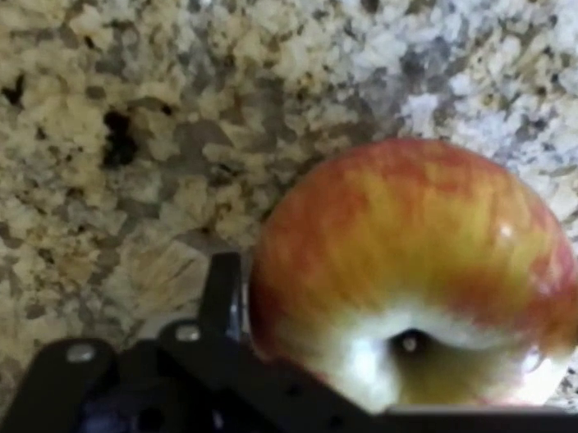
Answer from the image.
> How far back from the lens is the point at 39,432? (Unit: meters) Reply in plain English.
From the viewpoint of this photo, the point at 39,432 is 0.088 m away.
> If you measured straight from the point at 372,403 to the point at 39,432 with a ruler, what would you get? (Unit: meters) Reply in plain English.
The 3D distance between the point at 372,403 and the point at 39,432 comes to 0.076 m.
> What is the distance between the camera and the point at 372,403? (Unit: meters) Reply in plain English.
From the lens, the point at 372,403 is about 0.138 m away.
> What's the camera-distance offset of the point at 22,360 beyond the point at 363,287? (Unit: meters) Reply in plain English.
From the camera, the point at 22,360 is more distant than the point at 363,287 by 0.099 m.
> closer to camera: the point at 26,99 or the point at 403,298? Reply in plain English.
Between the point at 26,99 and the point at 403,298, the one more in the foreground is the point at 403,298.
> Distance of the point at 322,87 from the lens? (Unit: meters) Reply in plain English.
The z-distance from the camera to the point at 322,87 is 0.179 m.
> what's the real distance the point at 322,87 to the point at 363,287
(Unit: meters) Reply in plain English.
The vector from the point at 322,87 to the point at 363,287 has a length of 0.076 m.
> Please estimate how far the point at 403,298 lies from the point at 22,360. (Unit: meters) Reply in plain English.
Between the point at 403,298 and the point at 22,360, the distance is 0.162 m.
